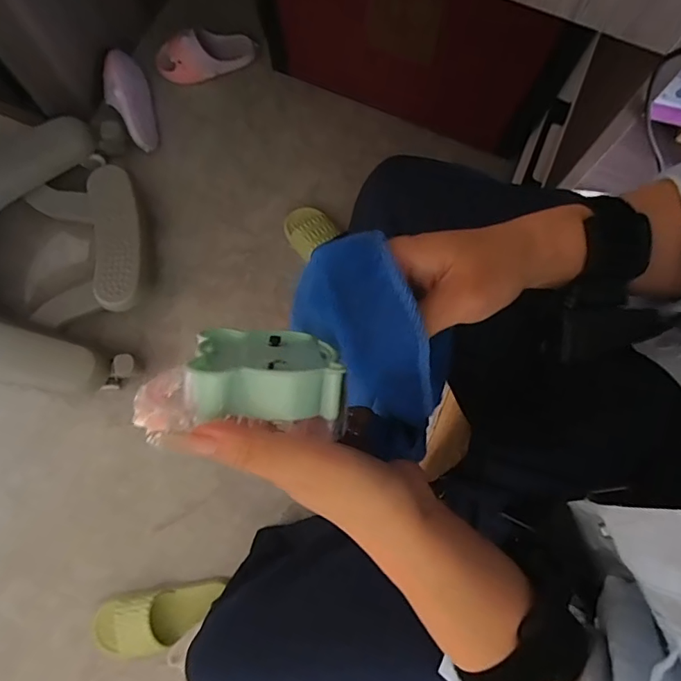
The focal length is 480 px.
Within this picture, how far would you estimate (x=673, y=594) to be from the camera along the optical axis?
19.3cm

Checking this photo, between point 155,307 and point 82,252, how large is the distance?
0.256 metres

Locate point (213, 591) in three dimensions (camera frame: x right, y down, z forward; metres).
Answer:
(-0.229, 0.456, 0.877)

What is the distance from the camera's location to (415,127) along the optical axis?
1135 millimetres

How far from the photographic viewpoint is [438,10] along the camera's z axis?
0.710m

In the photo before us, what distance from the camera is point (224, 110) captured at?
112.5 centimetres

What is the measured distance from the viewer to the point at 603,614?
0.251 metres

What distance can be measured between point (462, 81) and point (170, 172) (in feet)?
2.138

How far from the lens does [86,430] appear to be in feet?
3.116

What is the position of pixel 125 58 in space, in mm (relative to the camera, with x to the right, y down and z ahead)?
(-471, -616, 1058)

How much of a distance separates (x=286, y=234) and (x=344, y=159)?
24.1cm

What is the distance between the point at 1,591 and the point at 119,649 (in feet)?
0.881

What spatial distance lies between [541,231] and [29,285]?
115.6 centimetres

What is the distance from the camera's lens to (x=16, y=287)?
1076mm

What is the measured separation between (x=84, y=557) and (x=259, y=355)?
0.889 meters

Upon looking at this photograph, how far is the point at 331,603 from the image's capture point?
406mm

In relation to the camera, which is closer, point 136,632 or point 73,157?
point 136,632

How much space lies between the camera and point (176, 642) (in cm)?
82.6

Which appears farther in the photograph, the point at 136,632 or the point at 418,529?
the point at 136,632

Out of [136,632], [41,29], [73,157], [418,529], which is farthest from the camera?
[73,157]

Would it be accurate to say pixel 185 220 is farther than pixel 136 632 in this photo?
Yes

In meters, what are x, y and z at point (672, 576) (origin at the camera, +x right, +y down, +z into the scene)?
(0.132, 0.094, 0.193)

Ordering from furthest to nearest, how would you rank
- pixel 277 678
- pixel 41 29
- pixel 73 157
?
1. pixel 73 157
2. pixel 41 29
3. pixel 277 678
